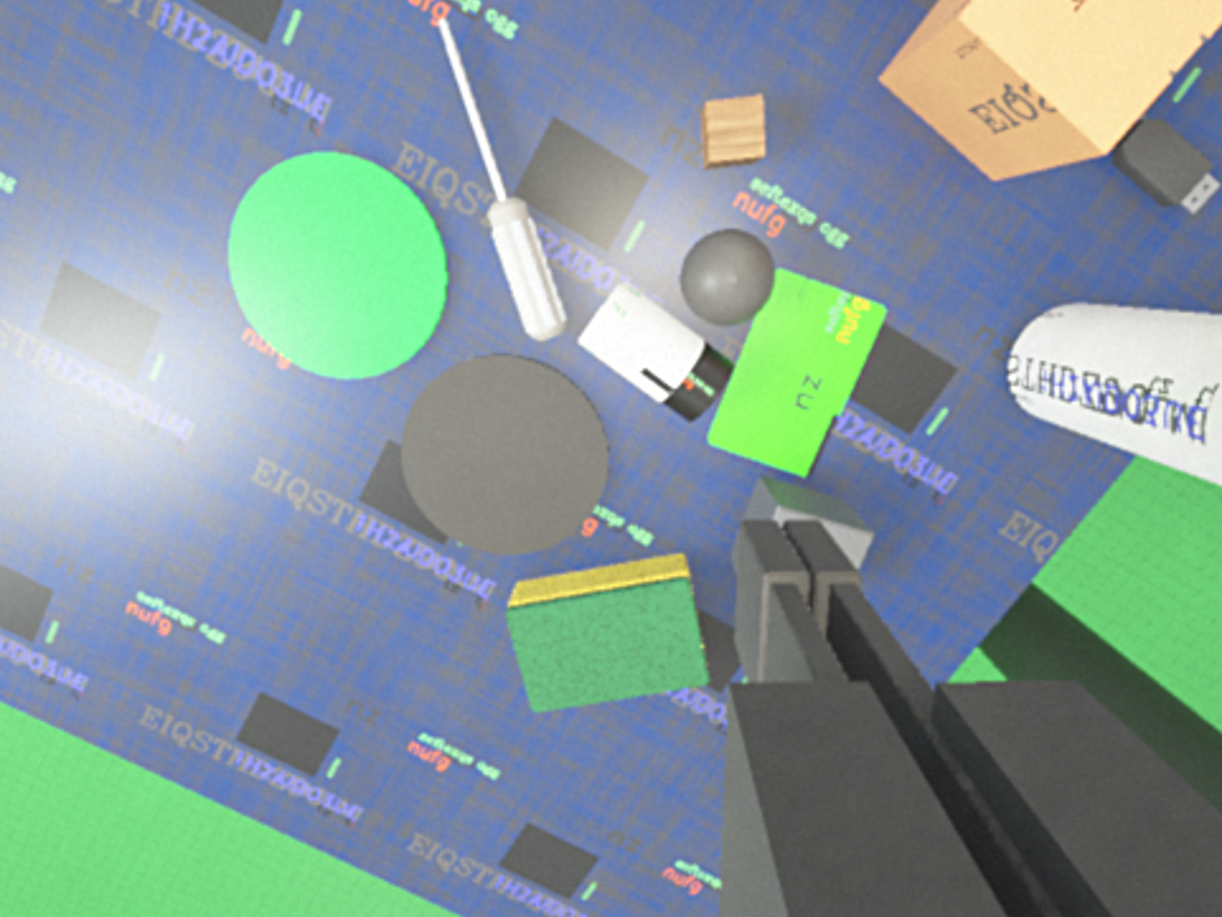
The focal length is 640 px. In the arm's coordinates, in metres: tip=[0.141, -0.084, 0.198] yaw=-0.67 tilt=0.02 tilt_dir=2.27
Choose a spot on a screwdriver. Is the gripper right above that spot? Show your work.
Screwdriver: at (514, 229)
Going straight down, the gripper lands at: (695, 402)
Error right in the image ≈ -0.076 m
Error up in the image ≈ 0.071 m
Image right, in the arm's axes = (cos(yaw), sin(yaw)) = (cos(-0.67), sin(-0.67)) = (0.784, -0.621)
Image up, in the arm's axes = (-sin(yaw), cos(yaw)) = (0.621, 0.784)
Move = error right × image right + error up × image up = -0.076 × (0.784, -0.621) + 0.071 × (0.621, 0.784) = (-0.015, 0.103) m
Target = tip + move = (0.141, -0.084) + (-0.015, 0.103) = (0.126, 0.019) m
Distance to move = √((-0.015)² + 0.103²) = 0.104 m
Lined up (within 0.02 m)? 0.104 ≥ 0.02, so no
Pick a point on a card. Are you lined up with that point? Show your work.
Card: at (796, 374)
Going straight down, the gripper lands at: (695, 402)
Error right in the image ≈ 0.050 m
Error up in the image ≈ 0.006 m
Image right, in the arm's axes = (cos(yaw), sin(yaw)) = (cos(-0.67), sin(-0.67)) = (0.784, -0.621)
Image up, in the arm's axes = (-sin(yaw), cos(yaw)) = (0.621, 0.784)
Move = error right × image right + error up × image up = 0.050 × (0.784, -0.621) + 0.006 × (0.621, 0.784) = (0.043, -0.026) m
Target = tip + move = (0.141, -0.084) + (0.043, -0.026) = (0.184, -0.110) m
Distance to move = √(0.043² + (-0.026)²) = 0.050 m
Lined up (within 0.02 m)? 0.050 ≥ 0.02, so no
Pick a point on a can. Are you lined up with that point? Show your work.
Can: at (1154, 384)
Going straight down, the gripper lands at: (695, 402)
Error right in the image ≈ 0.145 m
Error up in the image ≈ 0.017 m
Image right, in the arm's axes = (cos(yaw), sin(yaw)) = (cos(-0.67), sin(-0.67)) = (0.784, -0.621)
Image up, in the arm's axes = (-sin(yaw), cos(yaw)) = (0.621, 0.784)
Move = error right × image right + error up × image up = 0.145 × (0.784, -0.621) + 0.017 × (0.621, 0.784) = (0.124, -0.077) m
Target = tip + move = (0.141, -0.084) + (0.124, -0.077) = (0.265, -0.161) m
Distance to move = √(0.124² + (-0.077)²) = 0.146 m
Lined up (within 0.02 m)? 0.146 ≥ 0.02, so no
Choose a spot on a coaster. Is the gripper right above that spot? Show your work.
Coaster: at (504, 453)
Going straight down, the gripper lands at: (695, 402)
Error right in the image ≈ -0.088 m
Error up in the image ≈ -0.030 m
Image right, in the arm's axes = (cos(yaw), sin(yaw)) = (cos(-0.67), sin(-0.67)) = (0.784, -0.621)
Image up, in the arm's axes = (-sin(yaw), cos(yaw)) = (0.621, 0.784)
Move = error right × image right + error up × image up = -0.088 × (0.784, -0.621) + (-0.030) × (0.621, 0.784) = (-0.088, 0.031) m
Target = tip + move = (0.141, -0.084) + (-0.088, 0.031) = (0.053, -0.053) m
Distance to move = √((-0.088)² + 0.031²) = 0.093 m
Lined up (within 0.02 m)? 0.093 ≥ 0.02, so no
